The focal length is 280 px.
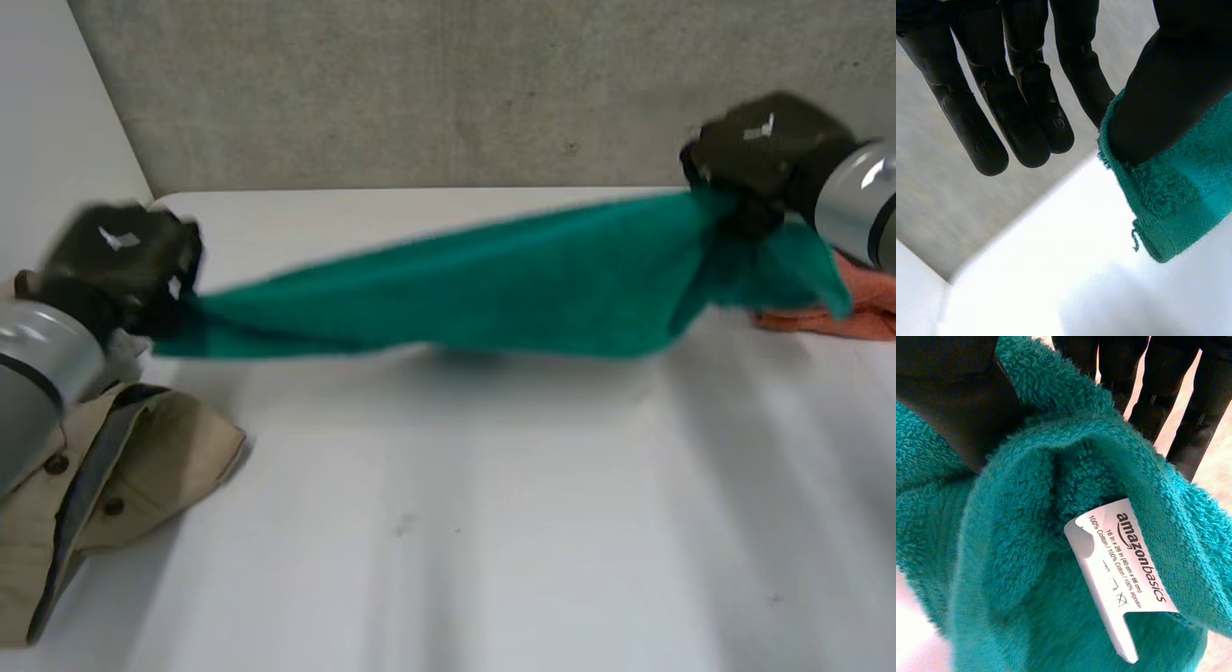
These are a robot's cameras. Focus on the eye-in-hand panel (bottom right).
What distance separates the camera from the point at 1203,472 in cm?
54.0

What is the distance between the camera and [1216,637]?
0.549 meters

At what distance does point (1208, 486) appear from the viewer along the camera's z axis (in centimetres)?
53.7

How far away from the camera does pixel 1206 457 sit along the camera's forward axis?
534mm

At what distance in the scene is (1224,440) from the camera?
1.685 ft

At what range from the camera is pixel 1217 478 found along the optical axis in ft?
1.728
